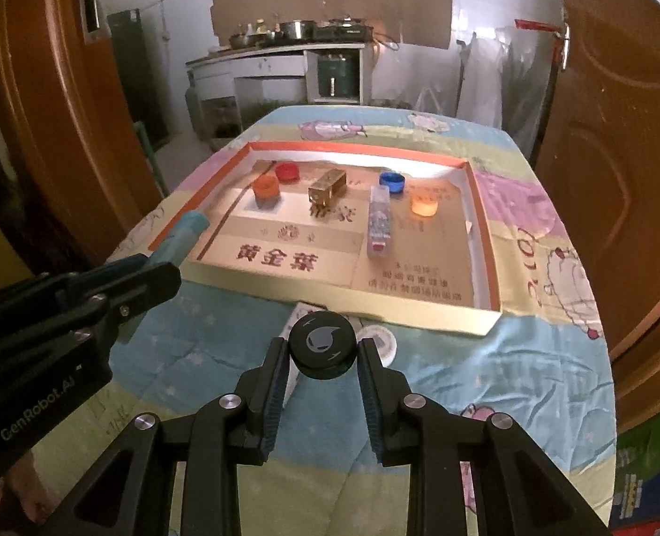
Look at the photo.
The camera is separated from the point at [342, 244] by 26 centimetres.
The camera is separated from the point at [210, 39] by 168 centimetres.
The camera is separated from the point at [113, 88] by 22 centimetres.
